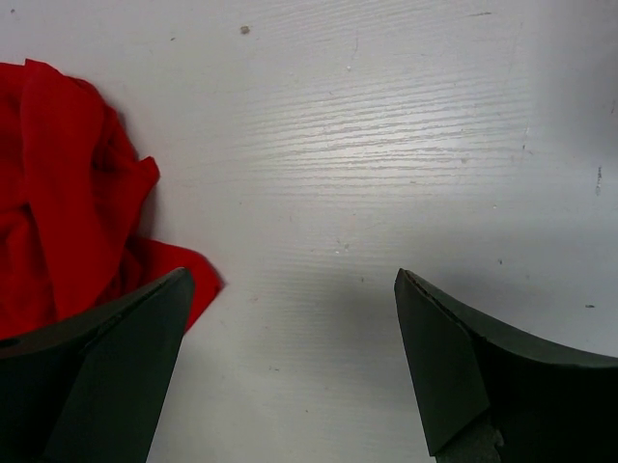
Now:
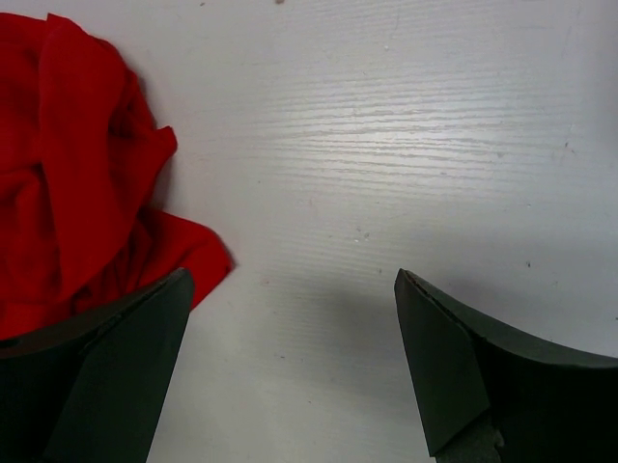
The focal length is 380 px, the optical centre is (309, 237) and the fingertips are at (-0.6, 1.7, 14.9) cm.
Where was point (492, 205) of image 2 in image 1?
[461, 209]
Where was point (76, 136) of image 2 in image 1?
[61, 175]
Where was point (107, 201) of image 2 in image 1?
[95, 234]
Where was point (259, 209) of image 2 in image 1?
[243, 230]
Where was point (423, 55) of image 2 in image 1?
[384, 72]
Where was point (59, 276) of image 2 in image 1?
[54, 310]
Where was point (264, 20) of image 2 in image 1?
[232, 50]
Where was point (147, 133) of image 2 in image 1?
[129, 165]
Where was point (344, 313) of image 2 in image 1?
[333, 322]
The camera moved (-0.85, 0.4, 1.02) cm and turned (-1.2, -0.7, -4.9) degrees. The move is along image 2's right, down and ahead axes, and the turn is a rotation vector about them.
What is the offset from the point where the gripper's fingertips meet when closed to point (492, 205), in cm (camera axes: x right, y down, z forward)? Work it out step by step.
In image 1: (461, 209)
Lens distortion: small
Without the rotation = (461, 209) rotated by (1.2, 0.7, 4.9) degrees = (469, 214)
Shift in x = 469 − 492 = -23 px
Pixels from centre = 469 − 309 = 160 px
Depth = (focal length × move right − pixels from centre × move ahead) / shift = (380 × (-0.85) − 160 × 1.02) / (-23) = (-323 − 163.2) / (-23) = -486.2 / (-23) = 21.1 cm
Right of the camera = (x − centre x) × depth / focal length = (492 − 309) × 21.1 / 380 = 10.2 cm
Down from the camera = (y − centre y) × depth / focal length = (205 − 237) × 21.1 / 380 = -1.8 cm
Offset = (right, down, depth) − fingertips = (10.2, -1.8, 21.1) − (-0.6, 1.7, 14.9) = (10.8, -3.5, 6.2) cm
Between the fingers? no
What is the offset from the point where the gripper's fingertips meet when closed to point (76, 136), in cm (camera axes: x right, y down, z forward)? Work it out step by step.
In image 1: (61, 175)
Lens distortion: small
Without the rotation = (61, 175) rotated by (1.2, 0.7, 4.9) degrees = (73, 147)
Shift in y = 147 − 136 = 11 px
Pixels from centre = 147 − 237 = -90 px
Depth = (focal length × move down − pixels from centre × move ahead) / shift = (380 × 0.4 − (-90) × 1.02) / 11 = (152 − (-91.8)) / 11 = 243.8 / 11 = 22.2 cm
Right of the camera ≈ -13.8 cm
Down from the camera ≈ -6.0 cm
Offset = (right, down, depth) − fingertips = (-13.8, -6.0, 22.2) − (-0.6, 1.7, 14.9) = (-13.2, -7.7, 7.3) cm
Between the fingers? no
